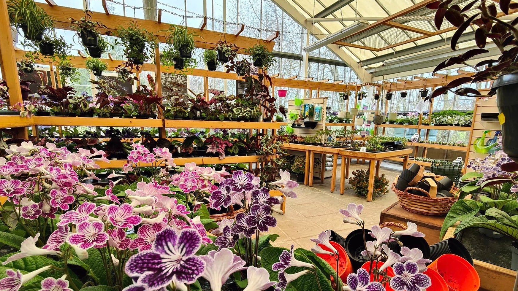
distance from the orange plastic pot located at column 457, row 275 to the black plastic plant pot located at column 449, row 249: 97 millimetres
sensor-to-orange plastic pot located at column 457, row 275 distance: 830 millimetres
